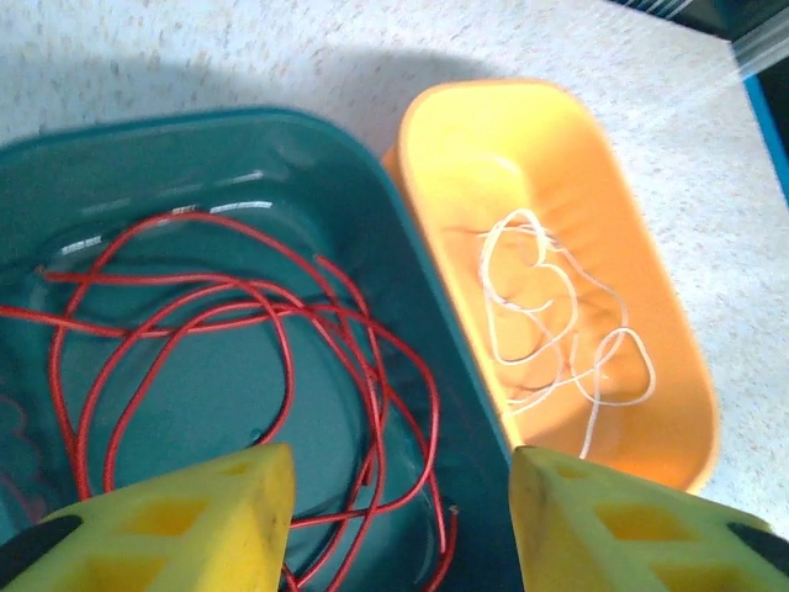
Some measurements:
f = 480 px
Work out how far the gripper fingertips are from the orange tray near (641, 284). Roughly is fine. around 26 cm
In this wrist-cam shot, is the teal tray near (456, 370) on the left or the right side of the fingers? right
